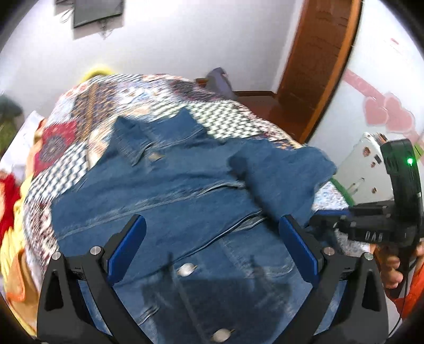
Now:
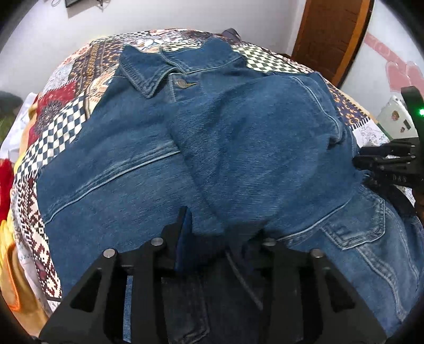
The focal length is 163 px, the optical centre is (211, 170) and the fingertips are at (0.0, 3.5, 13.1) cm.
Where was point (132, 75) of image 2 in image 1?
[123, 146]
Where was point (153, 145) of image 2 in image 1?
[136, 201]
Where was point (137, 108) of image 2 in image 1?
[126, 172]
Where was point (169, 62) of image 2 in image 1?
[149, 136]
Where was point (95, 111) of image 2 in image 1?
[97, 166]
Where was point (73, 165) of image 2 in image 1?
[83, 205]
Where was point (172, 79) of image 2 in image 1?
[150, 152]
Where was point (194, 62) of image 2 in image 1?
[167, 135]
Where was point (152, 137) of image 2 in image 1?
[135, 195]
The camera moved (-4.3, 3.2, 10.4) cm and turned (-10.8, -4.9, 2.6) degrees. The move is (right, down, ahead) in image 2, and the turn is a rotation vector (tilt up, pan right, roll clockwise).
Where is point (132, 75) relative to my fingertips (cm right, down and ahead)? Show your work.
Match in image 1: (123, 146)
Lens distortion: too large to triangulate
Depth ~ 16.3 cm
Right of the camera ~ -10.1 cm
Down from the camera ~ -12.0 cm
From the fingertips = (right, down, depth) - fingertips = (-10.1, -12.0, 16.3) - (0.0, 3.5, 13.1) = (-10.1, -15.5, 3.2) cm
Would closing now pinch that exact spot? no
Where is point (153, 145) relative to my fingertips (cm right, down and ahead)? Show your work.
Match in image 1: (136, 201)
Lens distortion: too large to triangulate
Depth ~ 14.6 cm
Right of the camera ~ -5.5 cm
Down from the camera ~ -2.3 cm
From the fingertips = (right, down, depth) - fingertips = (-5.5, -2.3, 14.6) - (0.0, 3.5, 13.1) = (-5.5, -5.8, 1.5) cm
Would closing now pinch that exact spot? no
